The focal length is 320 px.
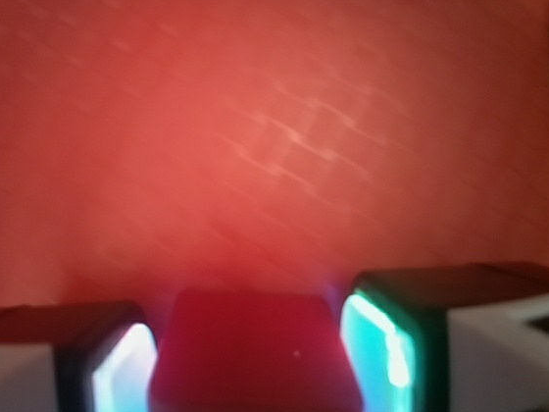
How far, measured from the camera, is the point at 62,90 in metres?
0.091

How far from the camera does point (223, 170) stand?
9.3 centimetres

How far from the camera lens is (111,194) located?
91mm

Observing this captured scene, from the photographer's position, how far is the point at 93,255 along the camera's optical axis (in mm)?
90

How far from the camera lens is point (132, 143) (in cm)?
9.2

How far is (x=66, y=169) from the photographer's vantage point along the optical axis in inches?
3.56

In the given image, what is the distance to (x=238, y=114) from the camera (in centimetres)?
9.4

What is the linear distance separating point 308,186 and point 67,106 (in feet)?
0.251

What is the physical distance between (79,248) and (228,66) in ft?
0.229

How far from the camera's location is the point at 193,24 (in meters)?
0.094

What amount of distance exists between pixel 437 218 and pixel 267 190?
0.050 metres

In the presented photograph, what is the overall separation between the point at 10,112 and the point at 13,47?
0.022 metres

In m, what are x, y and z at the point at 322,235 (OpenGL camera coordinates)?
(0.014, -0.009, -0.094)

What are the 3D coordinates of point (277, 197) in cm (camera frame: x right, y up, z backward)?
(0.1, 0.2, -9.4)

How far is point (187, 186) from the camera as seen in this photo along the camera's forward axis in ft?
0.303

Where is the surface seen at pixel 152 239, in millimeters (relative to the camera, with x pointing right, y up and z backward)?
(-35, -10, -91)

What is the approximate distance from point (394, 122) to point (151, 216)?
0.250ft

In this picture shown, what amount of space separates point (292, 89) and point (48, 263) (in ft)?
0.292
